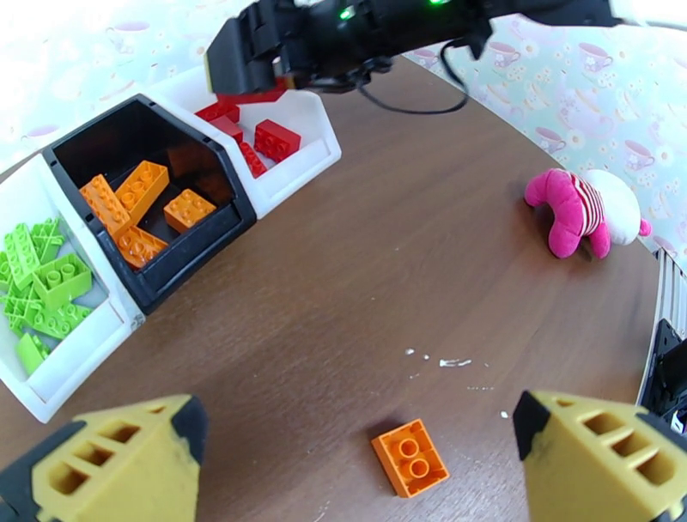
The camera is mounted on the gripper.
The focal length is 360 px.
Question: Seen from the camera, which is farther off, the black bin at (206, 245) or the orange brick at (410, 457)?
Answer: the black bin

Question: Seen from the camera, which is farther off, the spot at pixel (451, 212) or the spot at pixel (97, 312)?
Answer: the spot at pixel (451, 212)

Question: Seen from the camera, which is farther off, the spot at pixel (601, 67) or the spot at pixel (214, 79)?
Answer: the spot at pixel (601, 67)

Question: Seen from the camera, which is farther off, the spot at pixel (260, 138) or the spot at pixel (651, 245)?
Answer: the spot at pixel (651, 245)

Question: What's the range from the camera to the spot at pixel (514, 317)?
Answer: 313 mm

